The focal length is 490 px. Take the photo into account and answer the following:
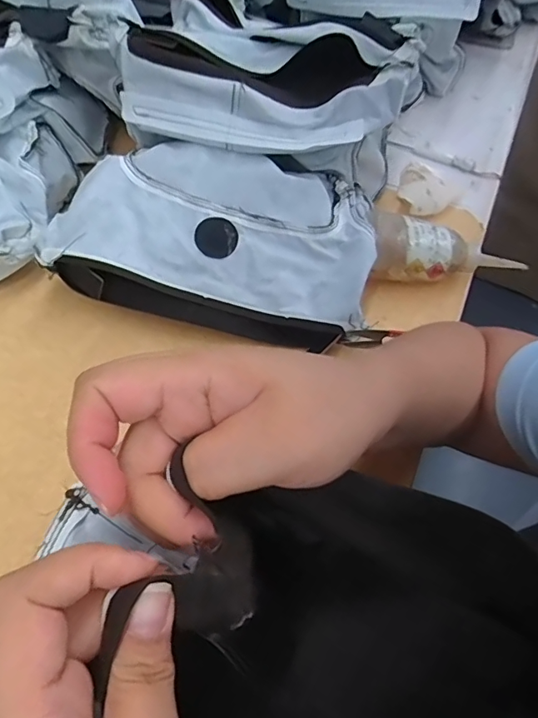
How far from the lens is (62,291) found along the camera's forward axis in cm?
47.1

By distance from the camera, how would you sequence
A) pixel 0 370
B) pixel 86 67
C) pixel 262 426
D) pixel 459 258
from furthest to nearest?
pixel 86 67 > pixel 459 258 > pixel 0 370 > pixel 262 426

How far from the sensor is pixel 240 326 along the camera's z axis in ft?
1.46

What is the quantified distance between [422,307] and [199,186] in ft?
0.83

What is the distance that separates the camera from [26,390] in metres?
0.42

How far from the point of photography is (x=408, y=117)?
678 mm

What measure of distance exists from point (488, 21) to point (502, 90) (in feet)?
0.48

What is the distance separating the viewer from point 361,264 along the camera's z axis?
0.43 m

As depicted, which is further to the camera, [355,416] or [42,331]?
[42,331]

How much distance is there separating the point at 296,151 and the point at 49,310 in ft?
0.92

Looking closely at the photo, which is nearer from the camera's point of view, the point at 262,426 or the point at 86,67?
the point at 262,426

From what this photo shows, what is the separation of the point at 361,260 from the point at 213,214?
14.0 centimetres

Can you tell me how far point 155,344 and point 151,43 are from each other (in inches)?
11.24

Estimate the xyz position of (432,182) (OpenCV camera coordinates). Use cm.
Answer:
(18.6, -20.0, 55.3)

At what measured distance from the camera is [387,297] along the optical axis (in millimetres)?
493

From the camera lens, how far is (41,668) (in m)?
0.12

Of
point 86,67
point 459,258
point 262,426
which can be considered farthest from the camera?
point 86,67

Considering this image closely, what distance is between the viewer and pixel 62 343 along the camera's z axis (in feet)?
1.46

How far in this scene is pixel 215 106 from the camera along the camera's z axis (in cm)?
45.8

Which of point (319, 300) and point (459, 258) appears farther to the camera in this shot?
point (459, 258)

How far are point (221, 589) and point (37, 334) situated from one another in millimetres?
362

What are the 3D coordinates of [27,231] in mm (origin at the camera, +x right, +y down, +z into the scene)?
(-226, -120, 455)

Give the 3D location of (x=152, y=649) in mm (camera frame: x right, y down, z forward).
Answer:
(-35, 88, 148)
